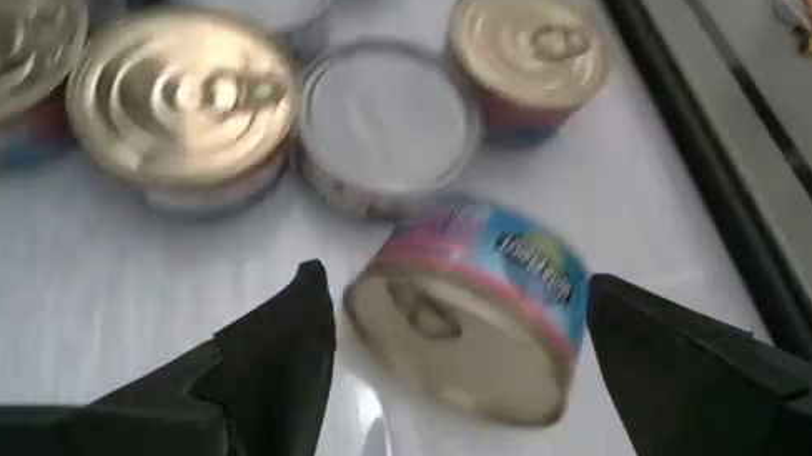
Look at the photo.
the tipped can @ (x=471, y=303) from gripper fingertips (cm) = 5.6
